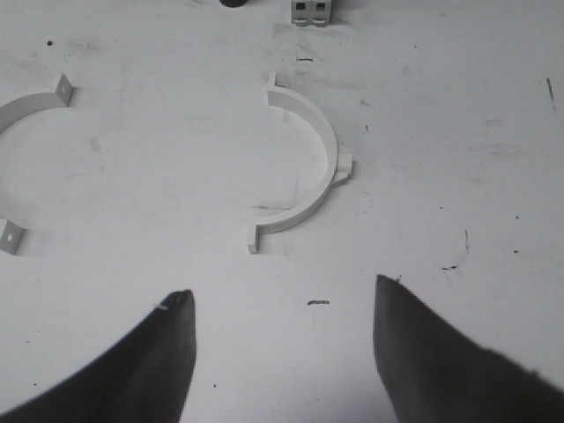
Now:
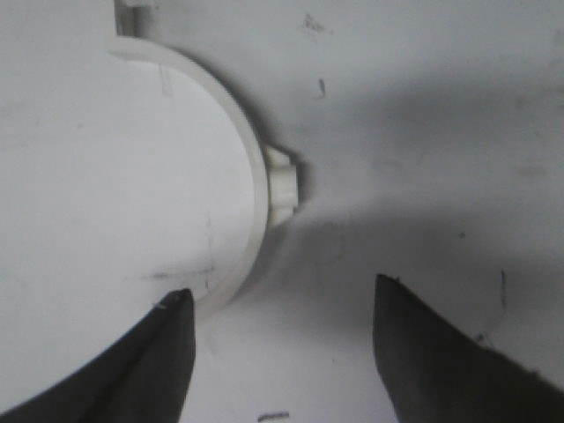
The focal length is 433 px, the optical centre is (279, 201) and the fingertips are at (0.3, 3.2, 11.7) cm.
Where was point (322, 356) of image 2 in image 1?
[354, 267]
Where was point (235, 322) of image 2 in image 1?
[303, 238]
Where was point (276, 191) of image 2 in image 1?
[340, 162]
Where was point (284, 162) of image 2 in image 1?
[345, 153]
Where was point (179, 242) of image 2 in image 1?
[277, 191]
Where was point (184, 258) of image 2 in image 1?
[278, 199]
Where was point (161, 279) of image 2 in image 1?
[262, 209]
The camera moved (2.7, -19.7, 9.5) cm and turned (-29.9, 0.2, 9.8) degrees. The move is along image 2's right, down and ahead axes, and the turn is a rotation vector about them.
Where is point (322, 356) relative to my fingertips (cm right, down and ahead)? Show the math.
Match in image 1: (354, 267)
Lens distortion: small
Without the rotation = (354, 267) rotated by (29.9, -0.2, -9.8) degrees = (348, 19)
Shift in y = 19 - 356 = -337 px
Pixels from centre = 19 - 201 = -182 px
Depth = (focal length * move down - pixels from centre * move ahead) / shift = (433 * (-19.7) - (-182) * 9.5) / (-337) = (-8530.1 - (-1729)) / (-337) = -6801.1 / (-337) = 20.2 cm
Right of the camera = (x - centre x) * depth / focal length = (322 - 279) * 20.2 / 433 = 2.0 cm
Down from the camera = (y - centre y) * depth / focal length = (356 - 201) * 20.2 / 433 = 7.2 cm
From the fingertips = (right, down, depth) - fingertips = (2.0, 7.2, 20.2) - (0.3, 3.2, 11.7) = (1.7, 4.0, 8.5) cm
Is that point where the fingertips would close? no
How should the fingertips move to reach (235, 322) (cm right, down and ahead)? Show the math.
Match in image 1: (303, 238)
Lens distortion: small
Without the rotation = (303, 238) rotated by (29.9, -0.2, -9.8) degrees = (289, -5)
Shift in y = -5 - 322 = -327 px
Pixels from centre = -5 - 201 = -206 px
Depth = (focal length * move down - pixels from centre * move ahead) / shift = (433 * (-19.7) - (-206) * 9.5) / (-327) = (-8530.1 - (-1957)) / (-327) = -6573.1 / (-327) = 20.1 cm
Right of the camera = (x - centre x) * depth / focal length = (235 - 279) * 20.1 / 433 = -2.0 cm
Down from the camera = (y - centre y) * depth / focal length = (322 - 201) * 20.1 / 433 = 5.6 cm
From the fingertips = (right, down, depth) - fingertips = (-2.0, 5.6, 20.1) - (0.3, 3.2, 11.7) = (-2.3, 2.4, 8.4) cm
Is that point where the fingertips would close? no
